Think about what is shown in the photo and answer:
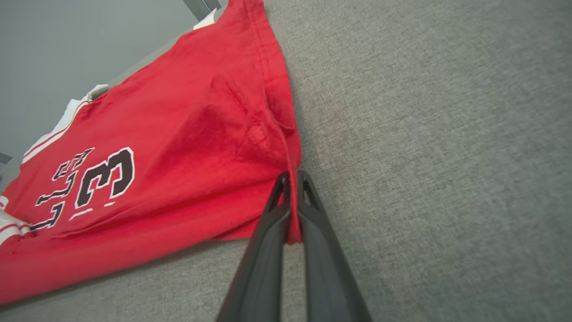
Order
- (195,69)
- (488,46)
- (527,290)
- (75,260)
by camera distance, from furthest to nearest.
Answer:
(195,69) → (75,260) → (488,46) → (527,290)

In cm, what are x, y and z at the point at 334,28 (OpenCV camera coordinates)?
(3.6, -10.0, 16.6)

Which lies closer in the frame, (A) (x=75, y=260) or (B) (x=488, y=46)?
(B) (x=488, y=46)

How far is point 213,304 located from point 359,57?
6.67 inches

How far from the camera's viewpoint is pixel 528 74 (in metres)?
0.101

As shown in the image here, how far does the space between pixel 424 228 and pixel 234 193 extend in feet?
0.307

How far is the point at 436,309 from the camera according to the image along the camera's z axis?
82 millimetres

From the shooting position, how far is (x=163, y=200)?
133 millimetres

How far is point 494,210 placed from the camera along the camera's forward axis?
0.087 meters

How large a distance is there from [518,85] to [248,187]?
143mm

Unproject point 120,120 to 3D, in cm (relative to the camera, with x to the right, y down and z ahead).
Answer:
(-14.9, -3.6, 19.4)

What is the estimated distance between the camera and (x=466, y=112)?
0.106m

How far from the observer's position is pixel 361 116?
0.125 m

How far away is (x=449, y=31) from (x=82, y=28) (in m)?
0.725

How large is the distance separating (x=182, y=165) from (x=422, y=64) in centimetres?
15.7

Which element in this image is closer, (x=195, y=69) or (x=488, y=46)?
(x=488, y=46)

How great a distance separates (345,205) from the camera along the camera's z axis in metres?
0.108

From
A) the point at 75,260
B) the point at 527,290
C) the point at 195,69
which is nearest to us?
the point at 527,290

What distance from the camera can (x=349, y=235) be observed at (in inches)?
4.05

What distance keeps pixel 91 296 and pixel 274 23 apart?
0.841ft

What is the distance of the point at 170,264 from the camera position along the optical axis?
13.2cm

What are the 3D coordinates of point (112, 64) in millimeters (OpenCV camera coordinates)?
(-470, -258, 576)
